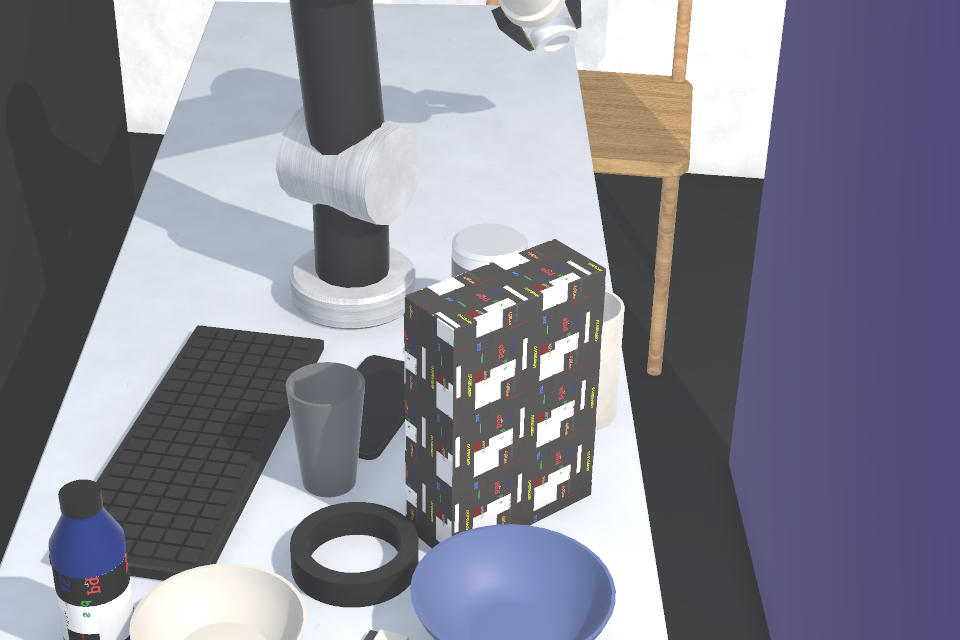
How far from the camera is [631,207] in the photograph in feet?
12.153

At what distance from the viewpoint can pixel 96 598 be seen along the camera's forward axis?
1.147 meters

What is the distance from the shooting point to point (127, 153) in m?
2.503

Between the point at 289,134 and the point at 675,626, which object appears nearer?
the point at 289,134

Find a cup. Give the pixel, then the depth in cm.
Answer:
[327, 425], 130.8 cm

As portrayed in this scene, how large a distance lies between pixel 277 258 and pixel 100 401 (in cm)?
30.8

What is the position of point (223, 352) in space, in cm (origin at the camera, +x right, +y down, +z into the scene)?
(-24.7, 3.1, 151.8)

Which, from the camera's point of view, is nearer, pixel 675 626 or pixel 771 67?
pixel 675 626

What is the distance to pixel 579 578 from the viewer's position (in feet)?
4.045

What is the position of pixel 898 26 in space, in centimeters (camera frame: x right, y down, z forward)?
(47.4, -33.3, 178.9)

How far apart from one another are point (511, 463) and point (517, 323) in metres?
0.133

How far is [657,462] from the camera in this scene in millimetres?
2852

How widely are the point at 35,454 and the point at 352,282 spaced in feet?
1.991

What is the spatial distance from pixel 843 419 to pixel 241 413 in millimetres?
902

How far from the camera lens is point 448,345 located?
3.865ft

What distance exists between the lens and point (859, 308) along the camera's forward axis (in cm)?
194.8

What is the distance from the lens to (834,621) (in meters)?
2.057

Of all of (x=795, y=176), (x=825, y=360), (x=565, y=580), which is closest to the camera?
(x=565, y=580)
